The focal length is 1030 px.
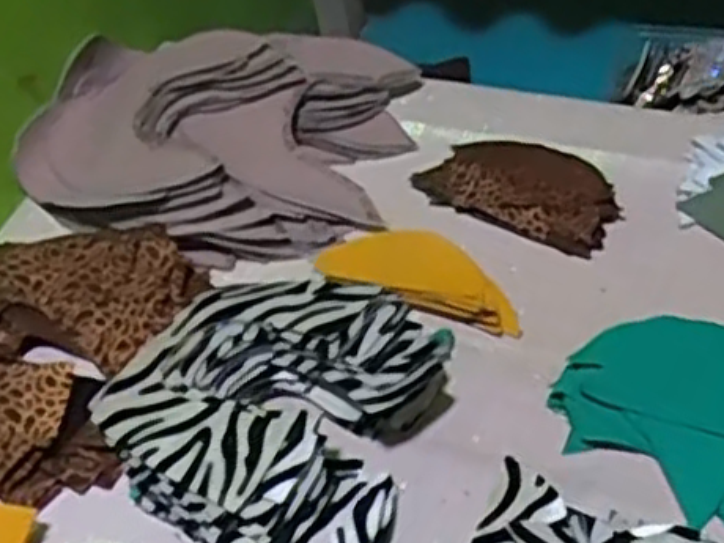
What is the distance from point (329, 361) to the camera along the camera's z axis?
57.6 centimetres

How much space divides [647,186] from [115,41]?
444 mm

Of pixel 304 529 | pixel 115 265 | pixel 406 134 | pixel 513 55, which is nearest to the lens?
pixel 304 529

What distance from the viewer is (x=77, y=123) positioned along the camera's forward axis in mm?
770

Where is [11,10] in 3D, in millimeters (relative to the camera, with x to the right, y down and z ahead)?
(-247, -185, 748)

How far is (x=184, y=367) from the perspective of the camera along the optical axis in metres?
0.60

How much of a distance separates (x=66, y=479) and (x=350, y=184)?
26.9 cm

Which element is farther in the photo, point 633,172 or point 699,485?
point 633,172

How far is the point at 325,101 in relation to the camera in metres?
0.77

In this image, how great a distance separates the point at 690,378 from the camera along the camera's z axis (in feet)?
1.89

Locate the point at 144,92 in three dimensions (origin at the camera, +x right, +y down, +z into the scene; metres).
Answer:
(-0.156, -0.129, 0.752)

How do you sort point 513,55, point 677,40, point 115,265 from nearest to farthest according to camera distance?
1. point 115,265
2. point 677,40
3. point 513,55

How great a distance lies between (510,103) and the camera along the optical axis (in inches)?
30.59

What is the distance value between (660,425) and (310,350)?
20.0cm

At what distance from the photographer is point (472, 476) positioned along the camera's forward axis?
574 mm

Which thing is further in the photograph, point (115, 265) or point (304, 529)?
point (115, 265)

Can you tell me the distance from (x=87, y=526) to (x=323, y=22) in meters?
0.63

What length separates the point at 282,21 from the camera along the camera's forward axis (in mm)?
1010

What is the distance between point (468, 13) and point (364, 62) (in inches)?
20.01

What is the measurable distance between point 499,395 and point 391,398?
8.6 centimetres

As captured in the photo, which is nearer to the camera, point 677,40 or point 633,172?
point 633,172

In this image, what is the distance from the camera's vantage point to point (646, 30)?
0.93 metres

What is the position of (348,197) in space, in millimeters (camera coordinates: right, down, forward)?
(-9, -52, 720)
